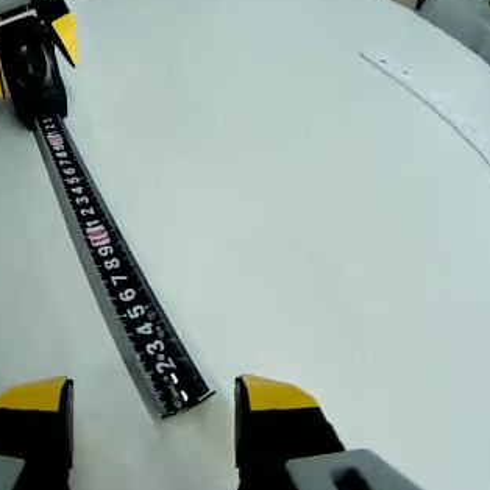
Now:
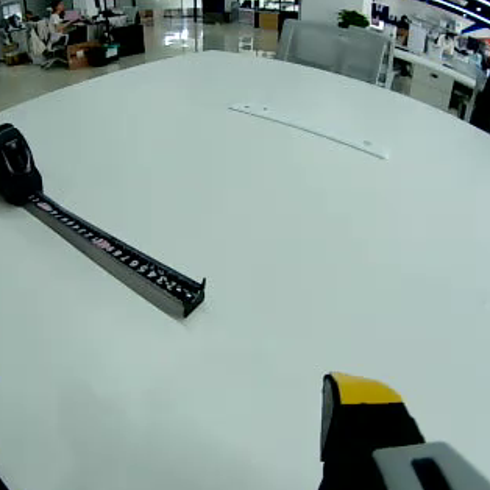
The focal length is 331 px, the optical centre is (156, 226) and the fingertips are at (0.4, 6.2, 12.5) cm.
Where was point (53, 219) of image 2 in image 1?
[56, 166]
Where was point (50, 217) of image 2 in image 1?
[53, 162]
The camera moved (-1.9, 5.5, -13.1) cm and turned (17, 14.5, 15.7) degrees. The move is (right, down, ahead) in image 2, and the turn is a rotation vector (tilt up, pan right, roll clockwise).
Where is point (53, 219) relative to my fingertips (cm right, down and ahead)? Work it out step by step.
Match in image 1: (56, 166)
Lens distortion: small
Corrected for the turn = (56, 166) rotated by (-17, -14.5, -15.7) degrees = (-46, 309)
Disparity in x = -46 - 53 = -99 px
Pixels from centre = -46 - 156 = -202 px
Depth = (focal length * move right - pixels from centre * move ahead) / disparity = (331 * (-1.9) - (-202) * (-13.1)) / (-99) = (-628.9 - 2646.2) / (-99) = -3275.1 / (-99) = 33.1 cm
Right of the camera: about -10.6 cm
Down from the camera: about -0.7 cm
Offset = (right, down, depth) - fingertips = (-10.6, -0.7, 33.1) - (0.4, 6.2, 12.5) = (-11.0, -6.9, 20.6) cm
Between the fingers? no
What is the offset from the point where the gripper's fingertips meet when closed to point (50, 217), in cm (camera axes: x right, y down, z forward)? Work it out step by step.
Match in image 1: (53, 162)
Lens distortion: small
Corrected for the turn = (53, 162) rotated by (-17, -14.5, -15.7) degrees = (-50, 305)
Disparity in x = -50 - 50 = -100 px
Pixels from centre = -50 - 156 = -206 px
Depth = (focal length * move right - pixels from centre * move ahead) / disparity = (331 * (-1.9) - (-206) * (-13.1)) / (-100) = (-628.9 - 2698.6) / (-100) = -3327.5 / (-100) = 33.3 cm
Right of the camera: about -11.0 cm
Down from the camera: about -0.9 cm
Offset = (right, down, depth) - fingertips = (-11.0, -0.9, 33.3) - (0.4, 6.2, 12.5) = (-11.4, -7.1, 20.8) cm
Between the fingers? no
